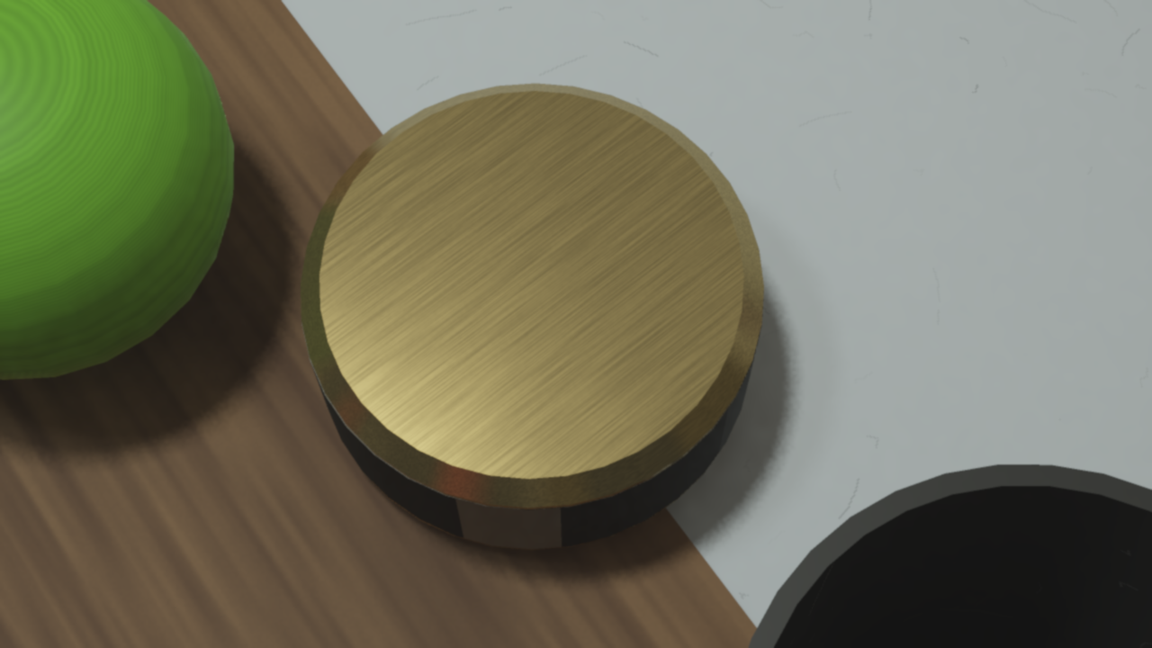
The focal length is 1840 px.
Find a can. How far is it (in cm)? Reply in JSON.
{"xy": [533, 314], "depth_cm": 33.0}
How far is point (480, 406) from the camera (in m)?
0.323
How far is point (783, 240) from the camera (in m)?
0.376
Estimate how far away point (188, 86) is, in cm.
32.7
